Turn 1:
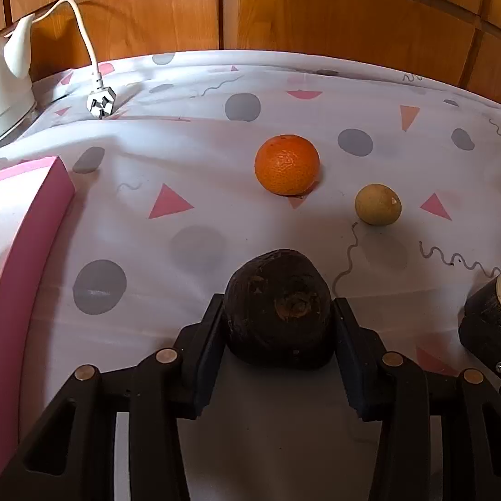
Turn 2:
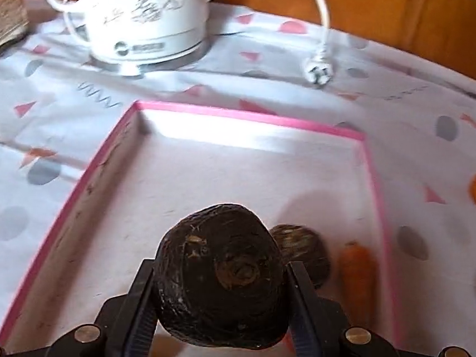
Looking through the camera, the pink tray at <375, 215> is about 7.9 inches away.
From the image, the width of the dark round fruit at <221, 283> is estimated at 1.6 inches.
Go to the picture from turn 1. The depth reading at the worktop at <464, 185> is 8.1 inches.
